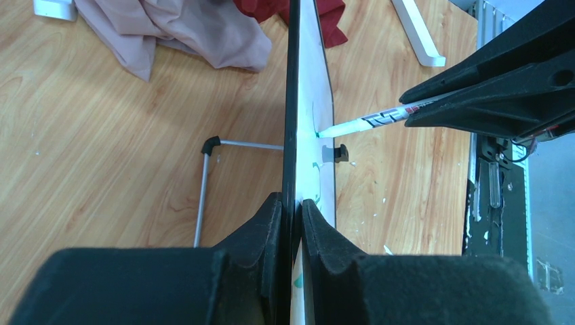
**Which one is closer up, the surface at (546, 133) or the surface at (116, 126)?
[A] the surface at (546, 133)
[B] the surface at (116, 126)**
[A]

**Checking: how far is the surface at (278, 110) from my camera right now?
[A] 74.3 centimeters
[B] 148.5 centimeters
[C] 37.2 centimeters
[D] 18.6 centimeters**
[C]

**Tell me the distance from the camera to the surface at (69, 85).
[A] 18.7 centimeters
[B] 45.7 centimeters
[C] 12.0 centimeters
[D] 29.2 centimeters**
[D]

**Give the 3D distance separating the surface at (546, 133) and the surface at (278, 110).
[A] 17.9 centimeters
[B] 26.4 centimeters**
[B]

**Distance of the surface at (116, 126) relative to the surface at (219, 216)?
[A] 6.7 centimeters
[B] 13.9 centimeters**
[B]

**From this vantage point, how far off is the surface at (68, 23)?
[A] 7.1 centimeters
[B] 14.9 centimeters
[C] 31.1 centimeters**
[C]

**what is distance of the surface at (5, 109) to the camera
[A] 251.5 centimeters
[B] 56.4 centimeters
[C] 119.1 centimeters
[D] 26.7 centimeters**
[D]

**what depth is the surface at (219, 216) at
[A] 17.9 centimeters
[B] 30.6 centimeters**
[B]

